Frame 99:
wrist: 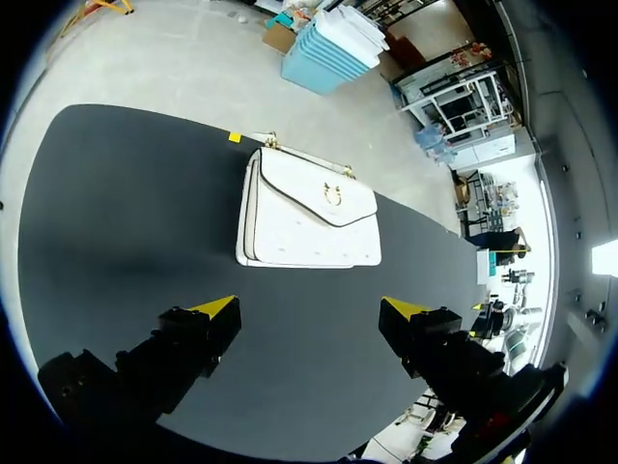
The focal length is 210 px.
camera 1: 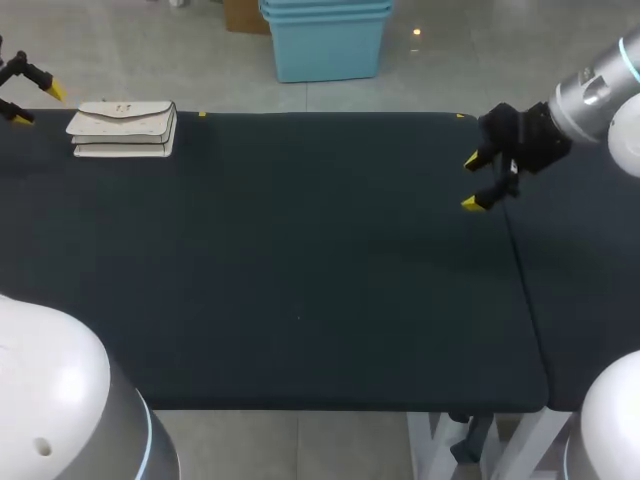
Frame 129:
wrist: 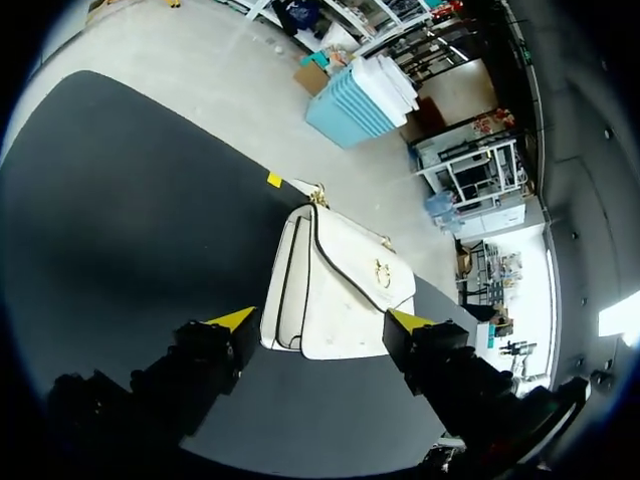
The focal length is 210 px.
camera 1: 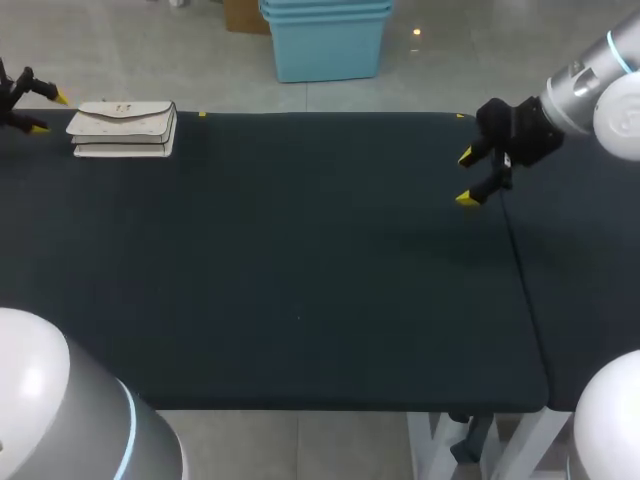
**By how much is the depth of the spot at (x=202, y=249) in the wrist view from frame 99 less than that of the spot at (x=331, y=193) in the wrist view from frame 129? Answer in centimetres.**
135.5 cm

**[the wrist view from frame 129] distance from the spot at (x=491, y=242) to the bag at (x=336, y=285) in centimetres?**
Approx. 649.9 cm

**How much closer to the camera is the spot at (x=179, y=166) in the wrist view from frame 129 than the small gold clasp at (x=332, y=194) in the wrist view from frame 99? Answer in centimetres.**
9.6 cm

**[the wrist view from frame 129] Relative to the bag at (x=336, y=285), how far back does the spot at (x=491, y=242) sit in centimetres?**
Approx. 437.2 cm

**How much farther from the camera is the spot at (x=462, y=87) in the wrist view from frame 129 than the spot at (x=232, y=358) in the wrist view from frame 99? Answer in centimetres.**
310.3 cm

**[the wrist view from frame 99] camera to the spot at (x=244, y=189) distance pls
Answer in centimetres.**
Approx. 23.6 cm

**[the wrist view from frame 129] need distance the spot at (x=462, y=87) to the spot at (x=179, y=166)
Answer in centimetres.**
Approx. 606.3 cm

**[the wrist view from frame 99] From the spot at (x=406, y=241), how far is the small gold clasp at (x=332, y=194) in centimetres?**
Approx. 32.5 cm

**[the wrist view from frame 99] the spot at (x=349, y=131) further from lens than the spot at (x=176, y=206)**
Yes

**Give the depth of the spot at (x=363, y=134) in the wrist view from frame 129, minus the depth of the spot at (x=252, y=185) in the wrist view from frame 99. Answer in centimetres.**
131.7 cm

